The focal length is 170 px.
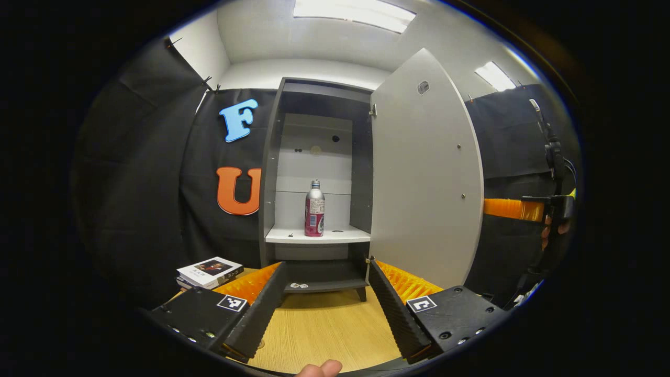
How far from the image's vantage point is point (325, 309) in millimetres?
473

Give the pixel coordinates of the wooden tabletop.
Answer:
[324,330]

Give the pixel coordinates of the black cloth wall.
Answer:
[141,199]

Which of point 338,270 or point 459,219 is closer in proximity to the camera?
point 459,219

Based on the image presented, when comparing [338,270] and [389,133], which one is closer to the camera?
[389,133]

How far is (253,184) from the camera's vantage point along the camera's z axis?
32.43 inches

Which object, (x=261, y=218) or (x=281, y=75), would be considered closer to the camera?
(x=261, y=218)

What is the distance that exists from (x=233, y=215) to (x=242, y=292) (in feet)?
2.705

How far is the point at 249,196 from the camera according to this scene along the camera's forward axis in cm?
80.6

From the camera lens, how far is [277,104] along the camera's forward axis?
0.443 m

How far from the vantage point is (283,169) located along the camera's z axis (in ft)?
2.323

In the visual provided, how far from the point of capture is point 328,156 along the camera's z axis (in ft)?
2.484

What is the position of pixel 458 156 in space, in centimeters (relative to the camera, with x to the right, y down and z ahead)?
(21.9, -6.5, 22.8)

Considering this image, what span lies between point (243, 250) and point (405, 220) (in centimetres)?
80.7

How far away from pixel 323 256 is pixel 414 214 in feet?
1.670

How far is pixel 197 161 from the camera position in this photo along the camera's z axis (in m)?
0.723

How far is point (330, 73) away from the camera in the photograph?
1.174 meters

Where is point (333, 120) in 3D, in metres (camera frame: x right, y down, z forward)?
(0.004, -0.388, 0.768)

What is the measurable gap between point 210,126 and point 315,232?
38.50 inches
